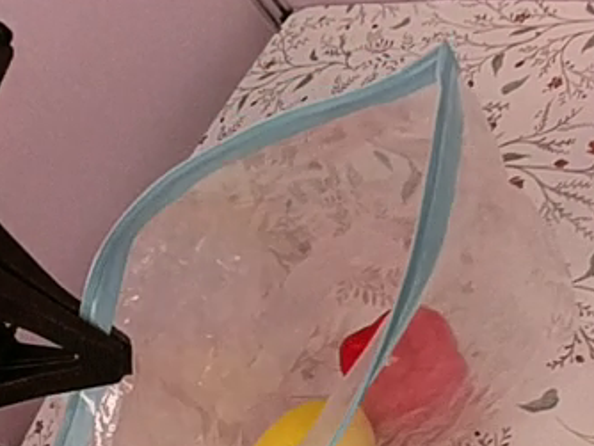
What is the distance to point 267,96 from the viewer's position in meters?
0.746

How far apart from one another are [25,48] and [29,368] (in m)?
0.551

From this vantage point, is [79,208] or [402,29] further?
[79,208]

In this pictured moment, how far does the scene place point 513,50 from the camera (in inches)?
21.69

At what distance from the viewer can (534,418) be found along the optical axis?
0.363 m

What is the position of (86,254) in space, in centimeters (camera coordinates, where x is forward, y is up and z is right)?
(73.8, -4.0, -26.7)

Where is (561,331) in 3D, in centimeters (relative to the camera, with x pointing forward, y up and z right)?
(37.9, -7.4, 17.8)

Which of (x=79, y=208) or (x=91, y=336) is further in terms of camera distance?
(x=79, y=208)

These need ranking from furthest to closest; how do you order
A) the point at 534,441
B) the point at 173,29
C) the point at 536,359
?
the point at 173,29
the point at 536,359
the point at 534,441

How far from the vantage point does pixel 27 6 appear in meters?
0.631

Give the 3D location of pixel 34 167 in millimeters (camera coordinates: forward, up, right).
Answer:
(675, 65, -313)

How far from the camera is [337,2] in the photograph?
0.803 m

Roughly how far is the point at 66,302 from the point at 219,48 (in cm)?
68.5

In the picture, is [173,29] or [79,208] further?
[173,29]

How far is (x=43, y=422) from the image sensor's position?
663 millimetres

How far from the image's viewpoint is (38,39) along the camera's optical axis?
2.127ft

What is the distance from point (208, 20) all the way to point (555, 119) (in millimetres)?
515

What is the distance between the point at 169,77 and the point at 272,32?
191 millimetres

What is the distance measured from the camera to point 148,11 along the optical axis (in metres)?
0.744

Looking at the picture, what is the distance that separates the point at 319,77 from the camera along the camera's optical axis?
2.315 feet

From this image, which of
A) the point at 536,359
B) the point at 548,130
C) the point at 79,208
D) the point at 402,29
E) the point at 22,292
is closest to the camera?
the point at 22,292

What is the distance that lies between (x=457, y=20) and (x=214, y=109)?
14.54 inches

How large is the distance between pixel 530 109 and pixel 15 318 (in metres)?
0.453
